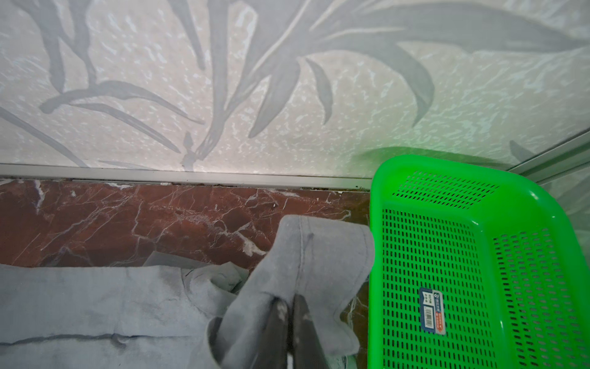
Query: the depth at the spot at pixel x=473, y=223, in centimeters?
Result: 36.7
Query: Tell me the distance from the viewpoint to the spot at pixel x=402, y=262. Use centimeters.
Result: 33.9
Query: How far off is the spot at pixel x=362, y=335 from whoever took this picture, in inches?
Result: 12.0
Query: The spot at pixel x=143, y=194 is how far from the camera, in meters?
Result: 0.373
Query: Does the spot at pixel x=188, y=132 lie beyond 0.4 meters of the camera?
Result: no
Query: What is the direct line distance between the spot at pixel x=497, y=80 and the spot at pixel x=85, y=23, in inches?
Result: 16.3
